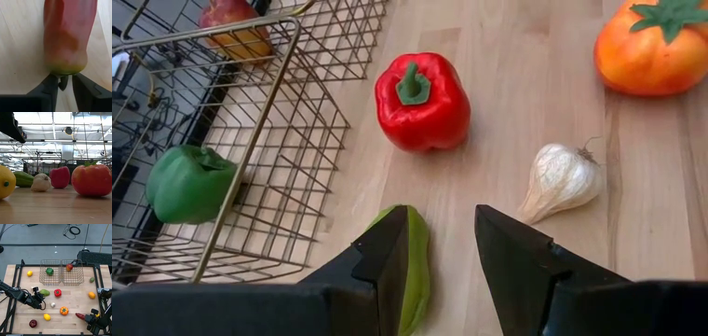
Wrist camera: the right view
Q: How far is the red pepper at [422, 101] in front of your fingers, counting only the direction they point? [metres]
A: Approximately 0.139 m.
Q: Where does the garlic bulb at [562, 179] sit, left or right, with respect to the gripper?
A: Right.
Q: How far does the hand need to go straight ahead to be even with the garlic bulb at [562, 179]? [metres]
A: Approximately 0.092 m.
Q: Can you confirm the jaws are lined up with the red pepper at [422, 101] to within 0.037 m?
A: Yes.
